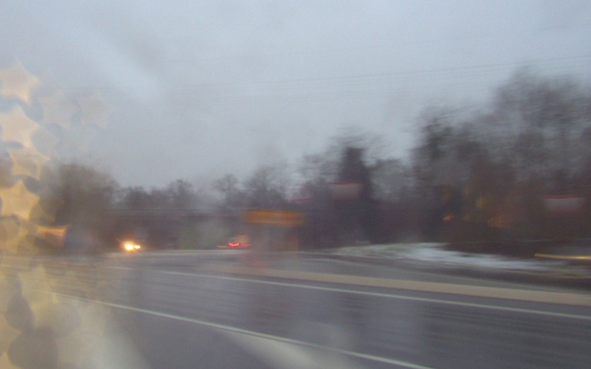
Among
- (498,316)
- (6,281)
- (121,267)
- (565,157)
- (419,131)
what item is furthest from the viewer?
(419,131)

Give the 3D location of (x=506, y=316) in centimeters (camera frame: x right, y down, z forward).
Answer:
(340, 211, 825)

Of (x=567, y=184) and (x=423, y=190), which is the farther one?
(x=423, y=190)

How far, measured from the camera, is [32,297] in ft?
33.1

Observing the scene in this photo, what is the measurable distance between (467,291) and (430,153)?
32842 millimetres

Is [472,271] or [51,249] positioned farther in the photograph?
[51,249]

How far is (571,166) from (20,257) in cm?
2843

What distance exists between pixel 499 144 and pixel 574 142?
7.65 metres

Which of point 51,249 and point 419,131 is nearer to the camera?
point 51,249

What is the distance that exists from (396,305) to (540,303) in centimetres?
251

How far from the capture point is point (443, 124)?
4048cm

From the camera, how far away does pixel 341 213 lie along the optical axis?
16208mm

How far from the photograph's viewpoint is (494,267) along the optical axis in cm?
2474

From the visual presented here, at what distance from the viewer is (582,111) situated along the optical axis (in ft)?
58.8

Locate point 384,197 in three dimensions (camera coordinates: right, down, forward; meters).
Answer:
(2.80, 0.41, 16.04)

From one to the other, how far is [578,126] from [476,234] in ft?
35.7

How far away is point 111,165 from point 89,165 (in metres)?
1.87

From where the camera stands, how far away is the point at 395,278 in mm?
10802

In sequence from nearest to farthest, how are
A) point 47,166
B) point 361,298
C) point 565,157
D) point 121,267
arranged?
point 361,298, point 565,157, point 121,267, point 47,166

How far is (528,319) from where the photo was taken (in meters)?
7.98

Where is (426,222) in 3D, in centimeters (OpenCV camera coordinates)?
(1037, 303, 4050)

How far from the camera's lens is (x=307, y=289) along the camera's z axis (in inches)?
435

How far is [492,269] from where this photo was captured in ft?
78.9
